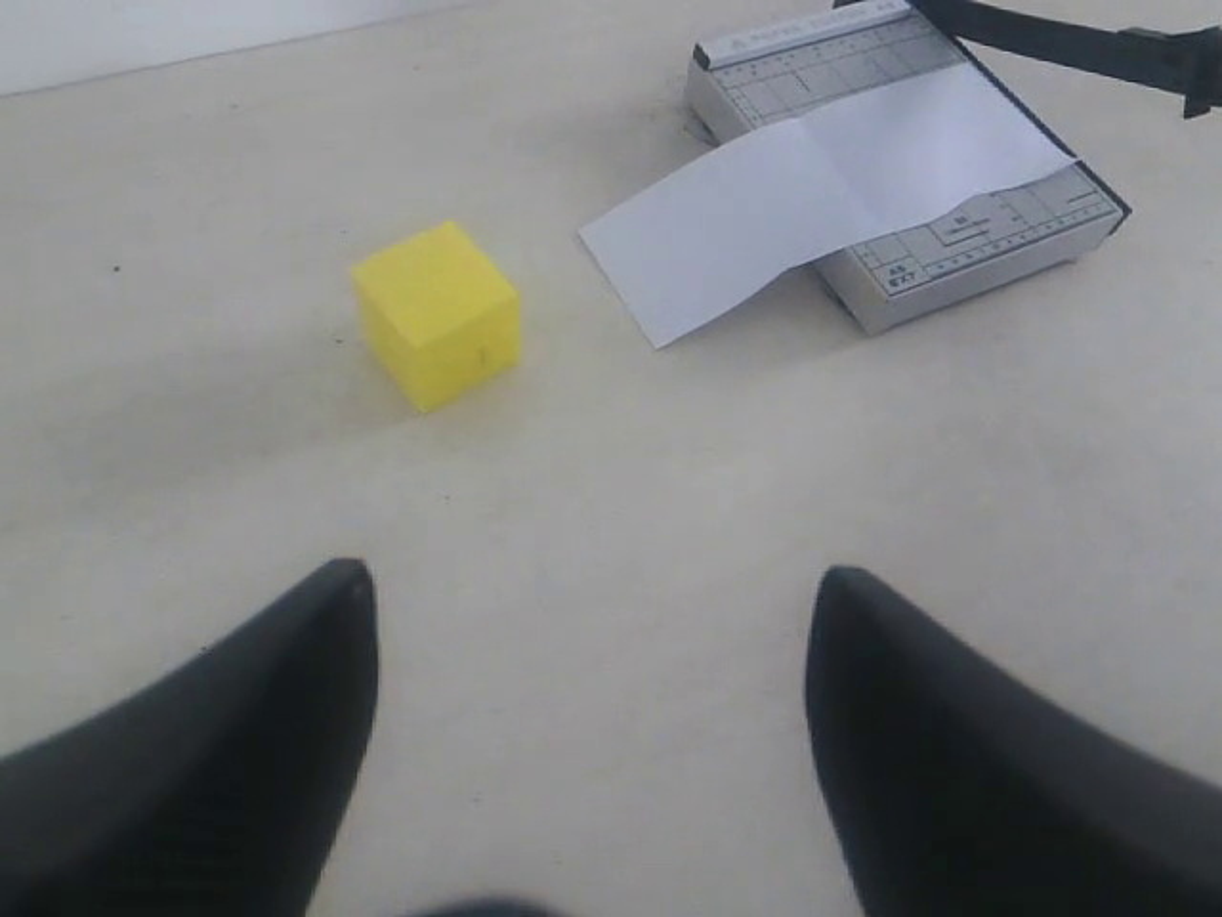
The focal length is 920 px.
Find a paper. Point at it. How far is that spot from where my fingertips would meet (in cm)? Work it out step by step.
Where the fingertips would meet: pixel (595, 632), depth ≈ 12.1 cm
Paper: pixel (860, 170), depth ≈ 55.8 cm
Forward = object depth - fingertip depth = 55.8 - 12.1 = 43.7 cm
Right of the fingertips ≈ 15.9 cm
Down from the fingertips ≈ -17.7 cm
Total distance = √(forward² + right² + down²) = √(43.7² + 15.9² + (-17.7)²) = 49.8 cm
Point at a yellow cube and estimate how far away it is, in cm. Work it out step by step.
Location: (440, 306)
Opposite edges: (399, 243), (478, 380)
Size in the image = √((478 - 399)² + (380 - 243)²) = 158 px
Actual size ≈ 8.1 cm
Distance from the camera = focal length × actual size / size in the image = 920 × 8.1 / 158 = 47.2 cm
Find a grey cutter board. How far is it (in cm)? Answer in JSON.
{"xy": [757, 77], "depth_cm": 59.7}
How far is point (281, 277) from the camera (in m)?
0.530
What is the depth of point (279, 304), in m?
0.520
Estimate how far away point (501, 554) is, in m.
0.451
